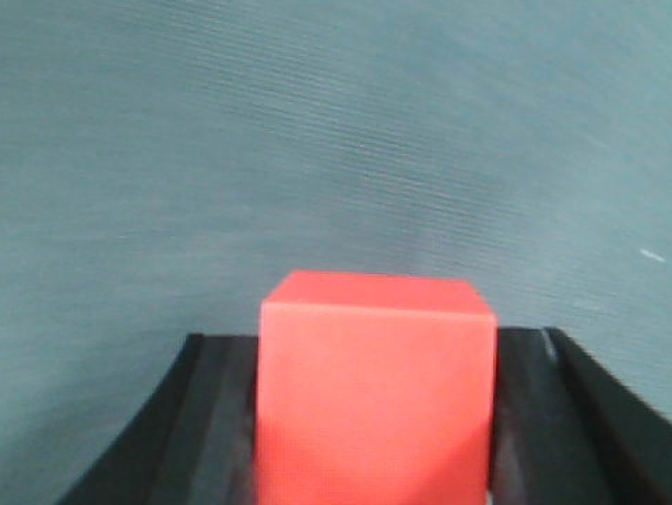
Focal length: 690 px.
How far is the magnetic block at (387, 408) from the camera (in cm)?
9.9
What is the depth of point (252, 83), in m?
0.156
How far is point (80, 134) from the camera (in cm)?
15.2
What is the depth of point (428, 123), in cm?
16.1
